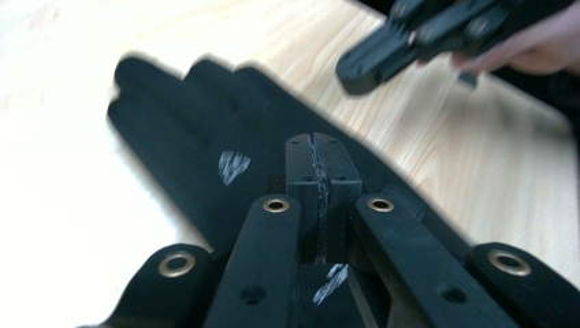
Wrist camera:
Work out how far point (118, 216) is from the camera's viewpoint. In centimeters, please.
I'd estimate 15.4 cm.

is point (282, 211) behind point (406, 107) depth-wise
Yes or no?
no

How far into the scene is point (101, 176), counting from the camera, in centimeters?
It's about 16.3 cm away.

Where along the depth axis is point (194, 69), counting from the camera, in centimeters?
Looks like 21.6 cm.

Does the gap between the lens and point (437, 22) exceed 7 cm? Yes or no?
yes

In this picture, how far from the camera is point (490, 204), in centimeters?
Its depth is about 21.9 cm.

